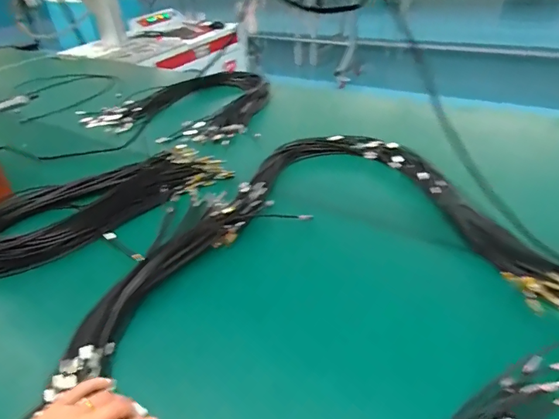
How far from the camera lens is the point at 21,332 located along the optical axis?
74.1cm

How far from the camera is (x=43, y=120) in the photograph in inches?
52.20

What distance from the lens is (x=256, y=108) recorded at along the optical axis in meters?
1.27

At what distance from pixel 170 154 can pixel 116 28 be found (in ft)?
5.34

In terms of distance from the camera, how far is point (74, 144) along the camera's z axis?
1148 mm

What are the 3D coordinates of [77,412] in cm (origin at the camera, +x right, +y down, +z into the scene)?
(-19.0, 19.2, 37.4)

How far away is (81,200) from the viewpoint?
79.6cm

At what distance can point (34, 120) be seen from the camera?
4.281 feet

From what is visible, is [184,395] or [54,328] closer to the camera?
[184,395]

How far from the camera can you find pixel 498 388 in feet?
1.44

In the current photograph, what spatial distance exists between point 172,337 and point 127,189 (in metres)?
0.37

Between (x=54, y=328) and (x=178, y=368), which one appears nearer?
(x=178, y=368)

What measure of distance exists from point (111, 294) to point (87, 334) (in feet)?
0.20

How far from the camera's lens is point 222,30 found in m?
2.26

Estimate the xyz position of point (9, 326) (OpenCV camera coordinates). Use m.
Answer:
(-0.494, 0.214, 0.718)

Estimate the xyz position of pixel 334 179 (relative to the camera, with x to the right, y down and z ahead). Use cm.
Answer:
(11.0, -6.1, 83.9)

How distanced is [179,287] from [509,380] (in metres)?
0.41

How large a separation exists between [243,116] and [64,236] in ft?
1.97

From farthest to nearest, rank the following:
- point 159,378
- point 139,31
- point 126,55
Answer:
point 139,31 > point 126,55 > point 159,378

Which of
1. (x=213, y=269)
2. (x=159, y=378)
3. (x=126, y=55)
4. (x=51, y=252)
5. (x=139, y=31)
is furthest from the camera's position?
(x=139, y=31)

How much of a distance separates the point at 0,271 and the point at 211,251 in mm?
351

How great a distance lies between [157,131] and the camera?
1.16 metres
